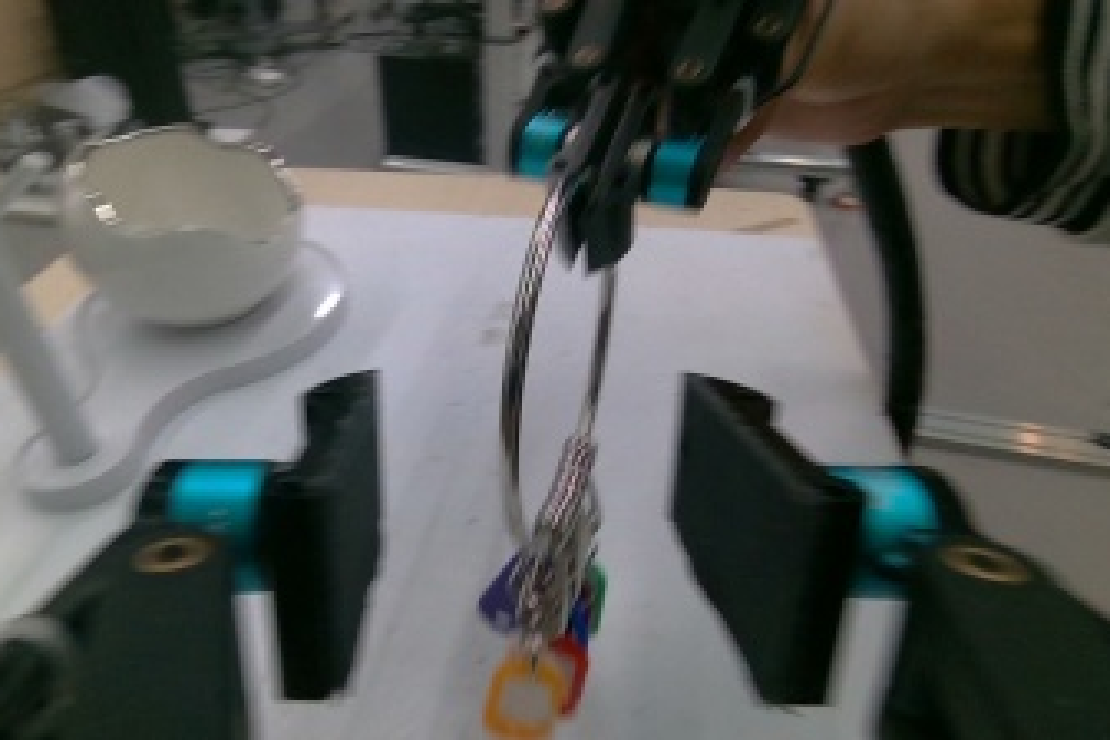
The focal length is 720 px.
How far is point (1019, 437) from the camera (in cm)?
103.8
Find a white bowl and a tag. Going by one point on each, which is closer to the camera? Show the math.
White bowl: at (150, 246), depth ≈ 36.6 cm
Tag: at (520, 731), depth ≈ 24.5 cm
Depths: 24.5 < 36.6
Closer: tag
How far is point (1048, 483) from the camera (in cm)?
98.0
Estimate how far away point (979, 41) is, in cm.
22.7
